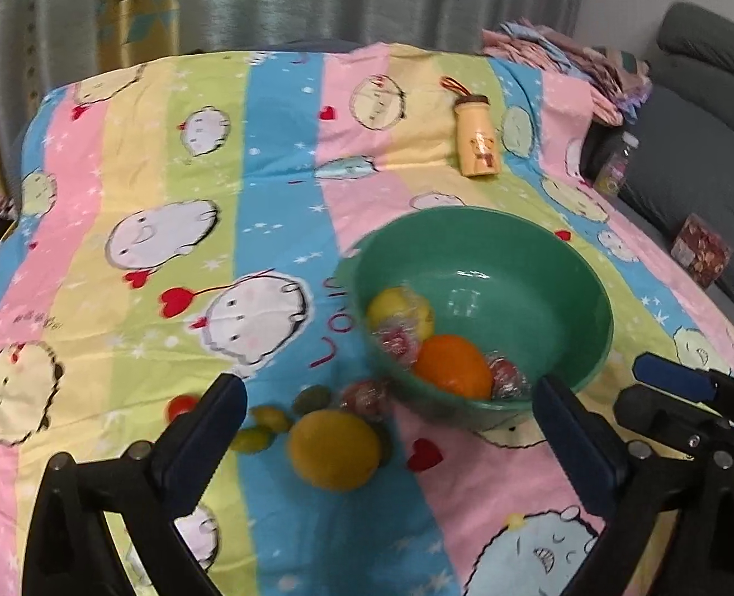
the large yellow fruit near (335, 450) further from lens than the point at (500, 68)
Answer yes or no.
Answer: no
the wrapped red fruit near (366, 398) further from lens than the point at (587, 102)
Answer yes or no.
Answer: no
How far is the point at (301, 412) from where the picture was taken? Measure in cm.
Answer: about 24.0 cm
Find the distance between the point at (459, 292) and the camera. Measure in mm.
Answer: about 333 mm
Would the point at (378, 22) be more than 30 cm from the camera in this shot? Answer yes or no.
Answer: yes
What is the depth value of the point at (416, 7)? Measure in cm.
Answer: about 73.8 cm
